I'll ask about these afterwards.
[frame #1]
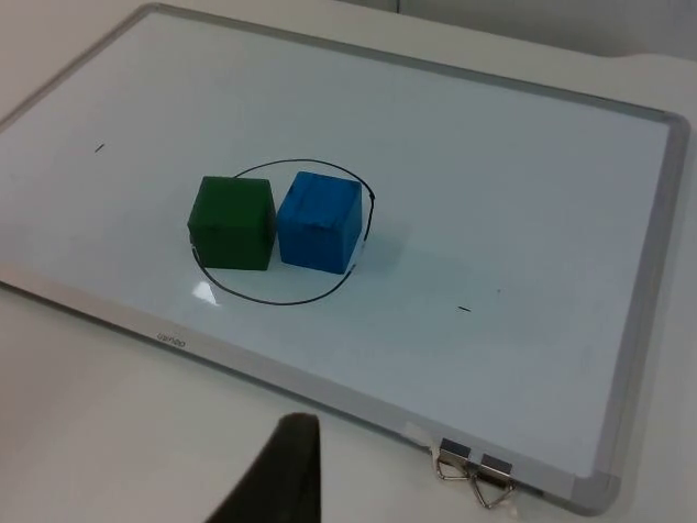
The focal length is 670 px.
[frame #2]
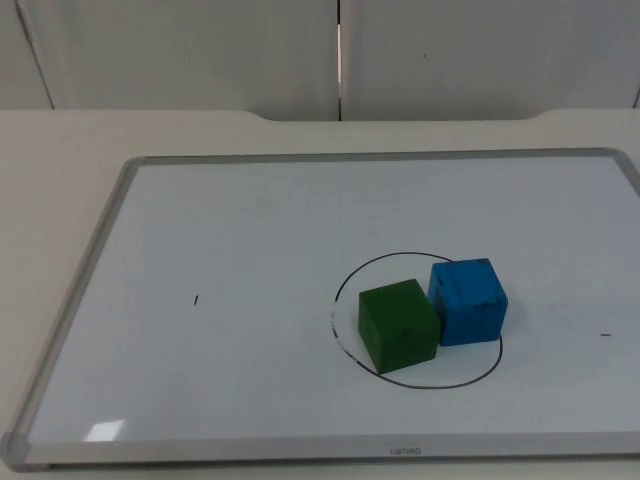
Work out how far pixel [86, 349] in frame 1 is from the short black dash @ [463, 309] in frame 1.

Approximately 10.4 inches.

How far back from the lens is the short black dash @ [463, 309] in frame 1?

Approximately 18.6 inches.

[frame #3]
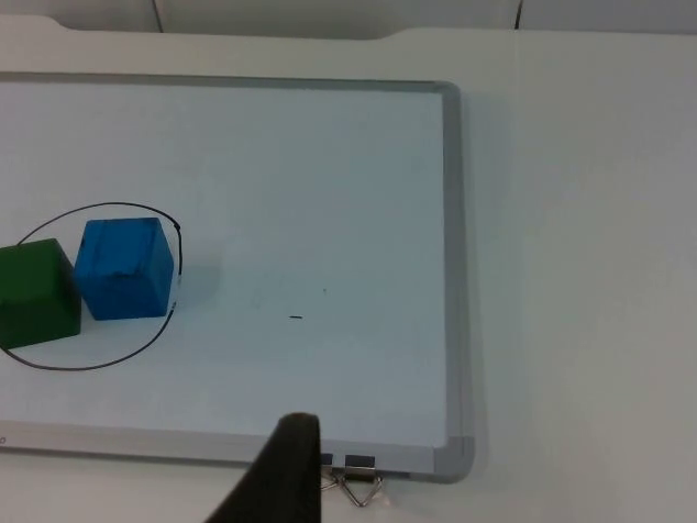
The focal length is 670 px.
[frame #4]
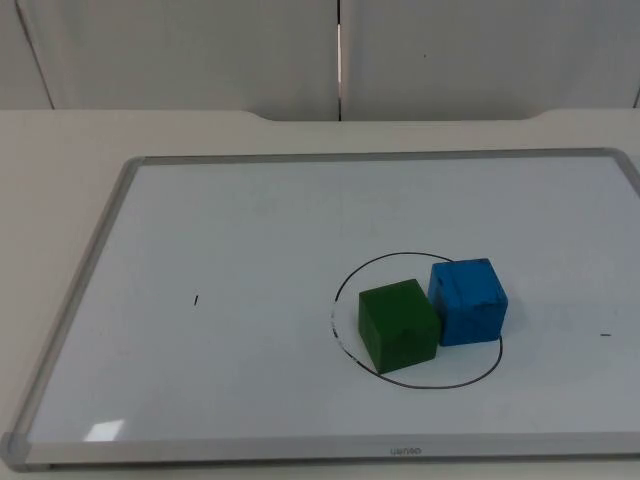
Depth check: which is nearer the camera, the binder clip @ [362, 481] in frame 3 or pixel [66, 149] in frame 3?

The binder clip @ [362, 481] in frame 3.

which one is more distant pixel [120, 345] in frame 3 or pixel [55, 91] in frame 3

Pixel [55, 91] in frame 3.

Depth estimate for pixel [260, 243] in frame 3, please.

Approximately 20.3 inches.

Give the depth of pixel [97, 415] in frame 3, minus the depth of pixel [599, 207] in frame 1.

-4.4 inches.

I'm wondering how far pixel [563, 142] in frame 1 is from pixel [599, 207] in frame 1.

Approximately 3.2 inches.

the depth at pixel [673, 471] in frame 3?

Approximately 15.4 inches.

